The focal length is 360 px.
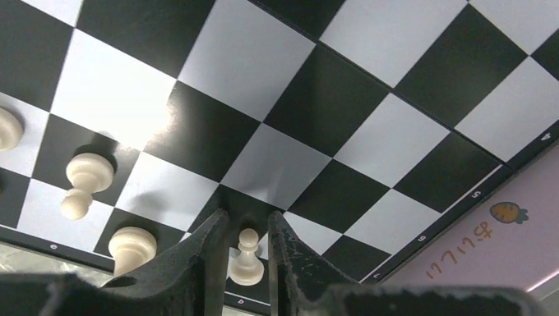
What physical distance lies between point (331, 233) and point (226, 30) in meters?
0.100

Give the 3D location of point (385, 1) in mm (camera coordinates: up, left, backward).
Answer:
(45, -30, -105)

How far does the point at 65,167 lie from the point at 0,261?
0.097 meters

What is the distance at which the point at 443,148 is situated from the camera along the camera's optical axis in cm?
13.9

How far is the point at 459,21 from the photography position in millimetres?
111

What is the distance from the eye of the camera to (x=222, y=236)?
12.1cm

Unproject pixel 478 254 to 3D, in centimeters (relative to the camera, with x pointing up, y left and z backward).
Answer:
(-4.4, -9.1, -16.4)

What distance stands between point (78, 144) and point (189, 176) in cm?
4.0

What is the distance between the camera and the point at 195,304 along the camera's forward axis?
0.074 metres

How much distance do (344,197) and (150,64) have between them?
9.0 centimetres

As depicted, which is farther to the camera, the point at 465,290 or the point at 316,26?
the point at 316,26

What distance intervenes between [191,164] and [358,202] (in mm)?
71

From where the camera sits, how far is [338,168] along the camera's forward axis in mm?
140

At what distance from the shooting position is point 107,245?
15.2cm

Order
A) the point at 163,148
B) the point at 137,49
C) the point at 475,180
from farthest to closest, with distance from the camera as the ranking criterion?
the point at 475,180
the point at 163,148
the point at 137,49

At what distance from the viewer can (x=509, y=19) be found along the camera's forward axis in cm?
11.2

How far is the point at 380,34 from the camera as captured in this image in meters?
0.111

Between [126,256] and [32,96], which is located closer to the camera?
[32,96]

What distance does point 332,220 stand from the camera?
0.514 feet

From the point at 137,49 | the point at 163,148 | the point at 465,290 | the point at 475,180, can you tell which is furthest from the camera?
the point at 475,180

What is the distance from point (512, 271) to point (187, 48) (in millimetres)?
154

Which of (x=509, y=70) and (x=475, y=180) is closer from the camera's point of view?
(x=509, y=70)

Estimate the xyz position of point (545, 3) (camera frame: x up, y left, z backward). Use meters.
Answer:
(0.046, -0.079, -0.111)
